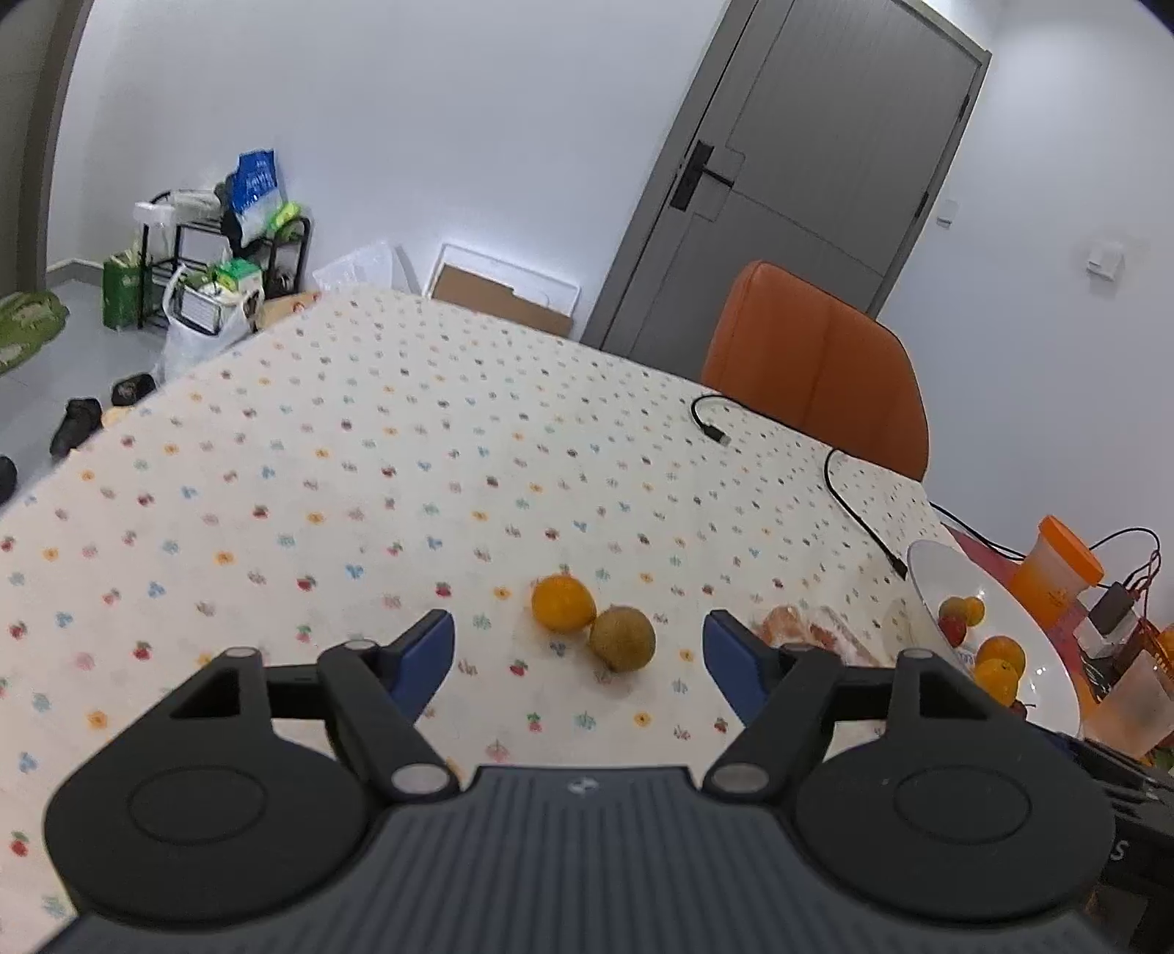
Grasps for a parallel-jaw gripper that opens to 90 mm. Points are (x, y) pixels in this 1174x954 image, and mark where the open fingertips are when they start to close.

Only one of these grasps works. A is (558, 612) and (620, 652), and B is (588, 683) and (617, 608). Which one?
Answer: B

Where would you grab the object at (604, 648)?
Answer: [[572, 664], [602, 605]]

